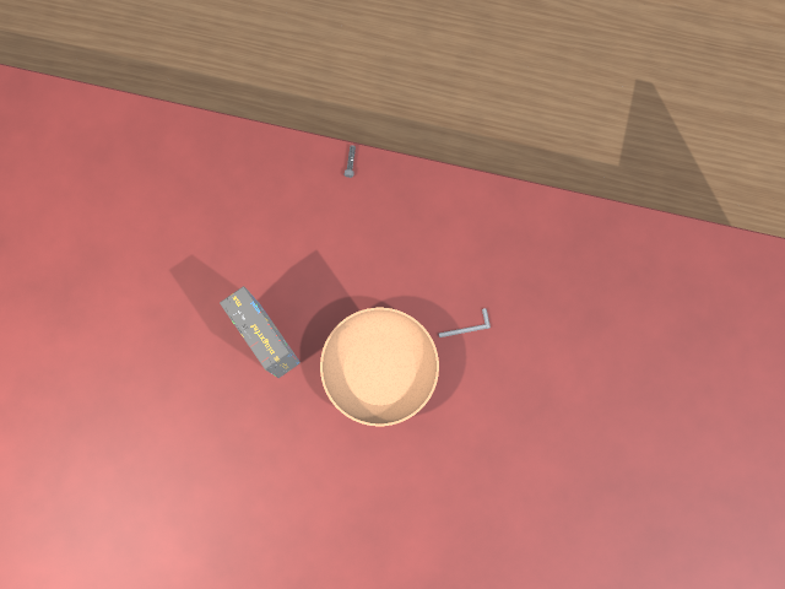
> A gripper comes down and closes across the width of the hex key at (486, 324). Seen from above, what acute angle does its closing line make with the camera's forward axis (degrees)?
11°.
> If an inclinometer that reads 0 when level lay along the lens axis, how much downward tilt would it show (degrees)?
80°.
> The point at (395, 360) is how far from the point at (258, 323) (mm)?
148 millimetres.
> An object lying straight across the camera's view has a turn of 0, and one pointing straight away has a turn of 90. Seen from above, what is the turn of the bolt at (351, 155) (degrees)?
83°.
